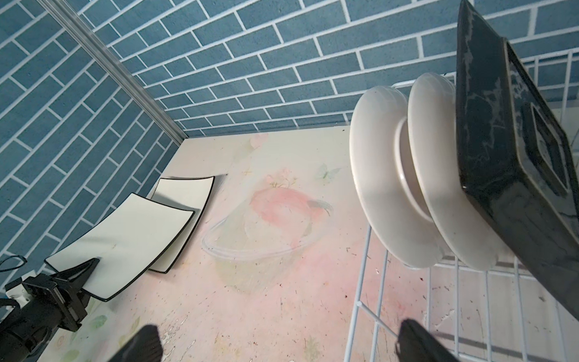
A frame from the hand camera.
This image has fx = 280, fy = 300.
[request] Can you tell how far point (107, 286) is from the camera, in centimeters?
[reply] 46.6
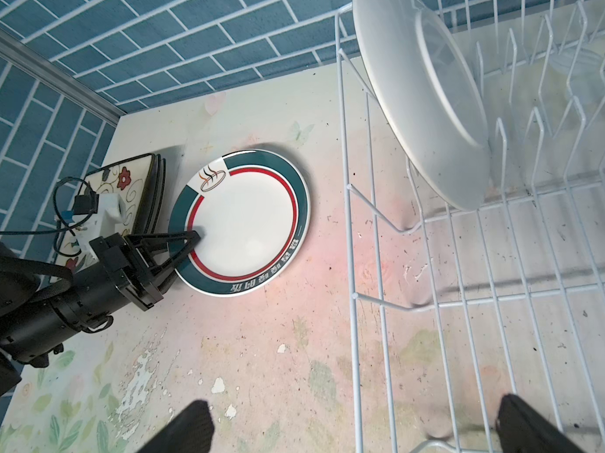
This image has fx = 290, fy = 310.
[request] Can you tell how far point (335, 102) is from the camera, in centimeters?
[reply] 44.9
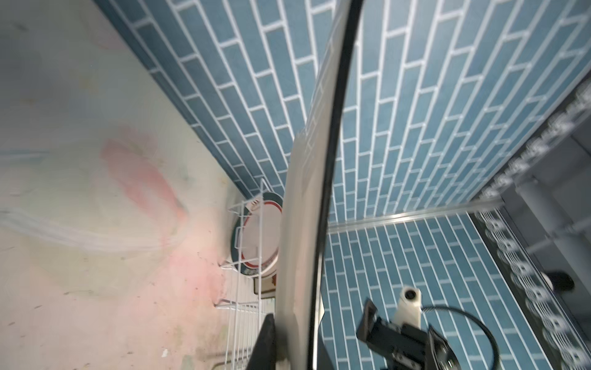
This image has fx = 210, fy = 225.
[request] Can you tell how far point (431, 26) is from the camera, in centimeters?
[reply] 33.8
